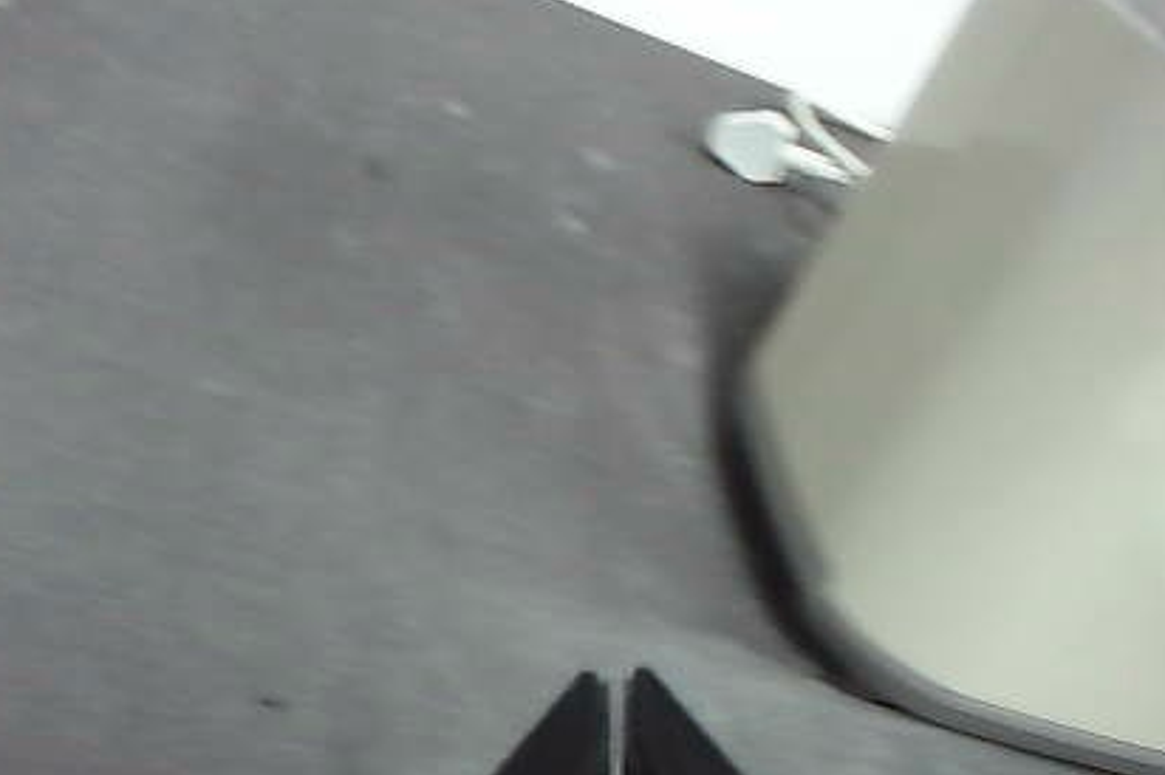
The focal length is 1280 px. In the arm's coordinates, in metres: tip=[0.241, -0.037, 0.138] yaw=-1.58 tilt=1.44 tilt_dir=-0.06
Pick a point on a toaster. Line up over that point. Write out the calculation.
Toaster: at (1163, 453)
Where the gripper would land: below the image
Gap right in the image: about 0.130 m
Gap up in the image: about 0.143 m
Image right, in the arm's axes = (cos(yaw), sin(yaw)) = (cos(-1.58), sin(-1.58)) = (-0.009, -1.000)
Image up, in the arm's axes = (-sin(yaw), cos(yaw)) = (1.000, -0.009)
Move = gap right * image right + gap up * image up = 0.130 * (-0.009, -1.000) + 0.143 * (1.000, -0.009) = (0.142, -0.131) m
Goal = tip + move = (0.241, -0.037) + (0.142, -0.131) = (0.383, -0.168) m
Distance to move = sqrt(0.142^2 + (-0.131)^2) = 0.193 m
Lined up before the move (within 0.02 m)? 0.193 >= 0.02, so no
